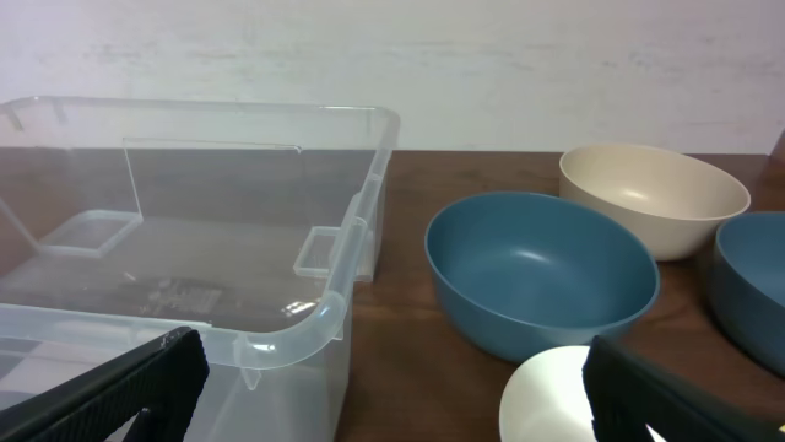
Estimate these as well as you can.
Q1. How far must I translate sideways so my jaws align with the blue bowl near 756,312? Use m. Roughly is fine. Answer in JSON. Count left as positive.
A1. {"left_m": -0.25}

Q2. Along the approach direction, how far must the gripper still advance to reach the blue bowl near 756,312? Use m. Roughly is fine. Answer in JSON.
A2. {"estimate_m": 0.15}

